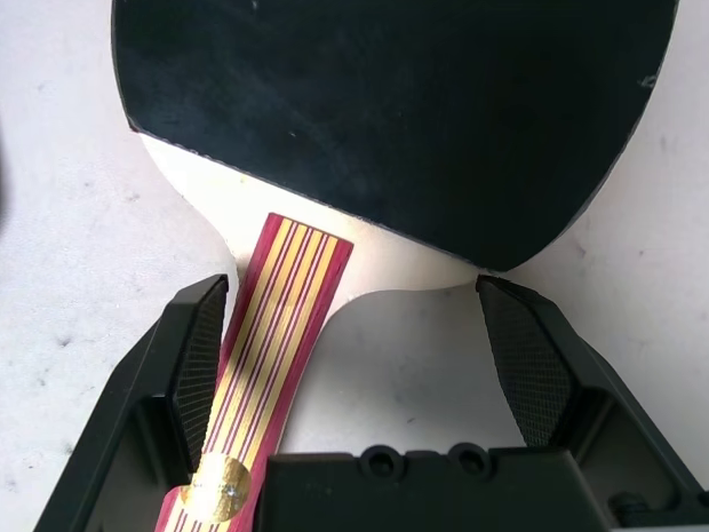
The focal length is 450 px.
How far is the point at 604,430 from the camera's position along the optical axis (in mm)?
83

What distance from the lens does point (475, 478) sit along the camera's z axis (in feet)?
0.203

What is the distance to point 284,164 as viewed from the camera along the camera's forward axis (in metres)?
0.131

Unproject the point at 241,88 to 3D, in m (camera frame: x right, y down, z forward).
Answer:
(-0.031, -0.049, 0.124)

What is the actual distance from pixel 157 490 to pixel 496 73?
0.124 meters

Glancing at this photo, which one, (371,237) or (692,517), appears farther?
(371,237)

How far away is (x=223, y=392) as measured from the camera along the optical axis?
0.136 metres

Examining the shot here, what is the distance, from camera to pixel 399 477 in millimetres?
62

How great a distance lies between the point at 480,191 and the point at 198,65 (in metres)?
0.086

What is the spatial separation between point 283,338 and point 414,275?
0.044m

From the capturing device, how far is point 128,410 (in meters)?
0.074

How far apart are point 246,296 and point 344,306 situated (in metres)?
0.030

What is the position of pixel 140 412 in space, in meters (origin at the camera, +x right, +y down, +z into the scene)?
(-0.037, 0.025, 0.076)

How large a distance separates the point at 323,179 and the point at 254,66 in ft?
0.116

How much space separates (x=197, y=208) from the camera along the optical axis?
0.449 feet

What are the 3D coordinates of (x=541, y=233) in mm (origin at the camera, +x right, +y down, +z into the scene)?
(55, -9, 132)

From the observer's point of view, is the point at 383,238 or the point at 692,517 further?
the point at 383,238

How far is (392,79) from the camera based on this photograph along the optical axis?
12.0 cm

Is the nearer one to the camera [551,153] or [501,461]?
[501,461]

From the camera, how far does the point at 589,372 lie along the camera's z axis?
0.085 meters

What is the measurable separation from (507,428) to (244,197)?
4.22 inches
